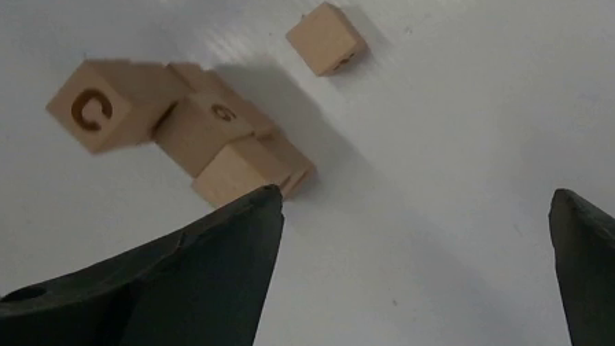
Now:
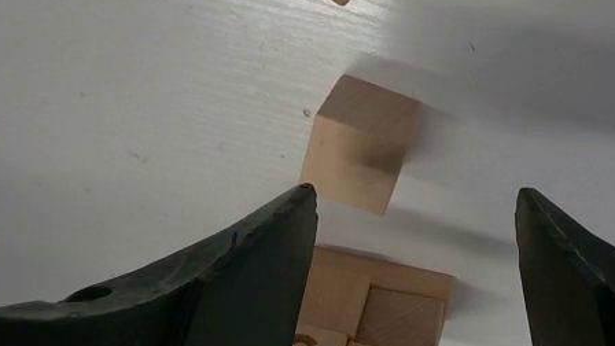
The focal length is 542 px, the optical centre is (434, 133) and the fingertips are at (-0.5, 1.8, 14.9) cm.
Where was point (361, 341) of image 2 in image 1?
[259, 141]
